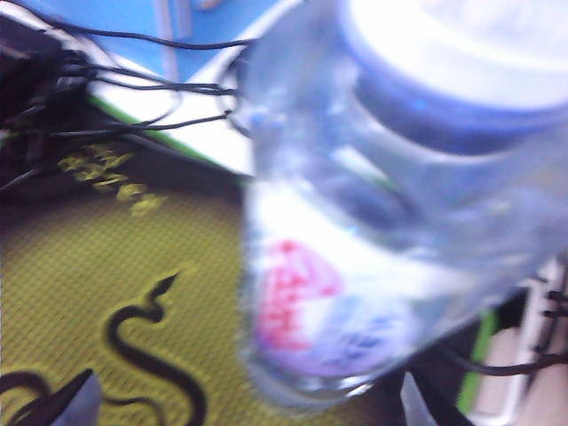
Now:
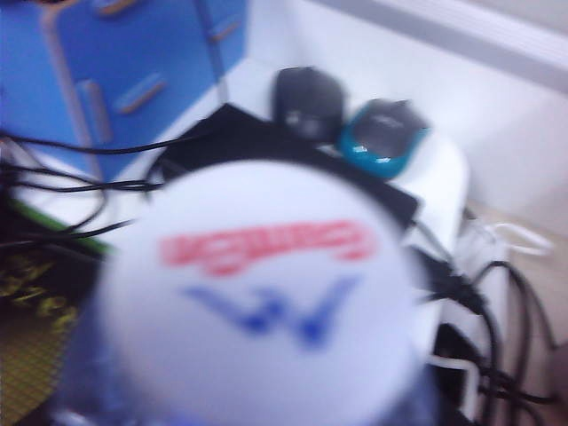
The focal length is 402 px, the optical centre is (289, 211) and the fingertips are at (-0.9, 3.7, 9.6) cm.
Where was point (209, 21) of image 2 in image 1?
out of view
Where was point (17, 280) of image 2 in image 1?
[99, 167]
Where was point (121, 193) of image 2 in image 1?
[194, 96]
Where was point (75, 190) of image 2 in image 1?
[152, 89]
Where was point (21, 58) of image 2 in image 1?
out of view
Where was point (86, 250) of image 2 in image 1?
[164, 143]
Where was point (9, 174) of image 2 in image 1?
[89, 69]
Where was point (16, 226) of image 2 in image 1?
[96, 119]
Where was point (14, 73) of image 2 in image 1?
out of view
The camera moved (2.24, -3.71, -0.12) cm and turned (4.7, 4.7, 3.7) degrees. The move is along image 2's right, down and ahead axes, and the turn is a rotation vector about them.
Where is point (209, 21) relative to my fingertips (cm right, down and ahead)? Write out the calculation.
Same point in image 1: out of view, so can't triangulate
Depth by eye ≈ 29.5 cm
Right of the camera ≈ -5.8 cm
Down from the camera ≈ -13.8 cm
Offset = (right, down, depth) − fingertips = (-5.8, -13.8, 29.5) − (-0.9, 3.7, 9.6) = (-4.9, -17.5, 19.9) cm
Would closing now pinch that exact spot? no
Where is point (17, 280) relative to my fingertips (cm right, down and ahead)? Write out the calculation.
Same point in image 1: (99, 167)
Lens distortion: small
Corrected for the turn = (99, 167) rotated by (-4.7, -4.7, -3.7) degrees = (56, 213)
Parallax in y = 213 − 280 = -67 px
Pixels from centre = 213 − 211 = 2 px
Depth = (focal length × move down − pixels from centre × move ahead) / parallax = (402 × (-3.71) − 2 × (-0.12)) / (-67) = (-1491.42 − (-0.24)) / (-67) = -1491.18 / (-67) = 22.3 cm
Right of the camera = (x − centre x) × depth / focal length = (17 − 289) × 22.3 / 402 = -15.1 cm
Down from the camera = (y − centre y) × depth / focal length = (280 − 211) × 22.3 / 402 = 3.8 cm
Offset = (right, down, depth) − fingertips = (-15.1, 3.8, 22.3) − (-0.9, 3.7, 9.6) = (-14.2, 0.1, 12.7) cm
Would closing now pinch that exact spot? no
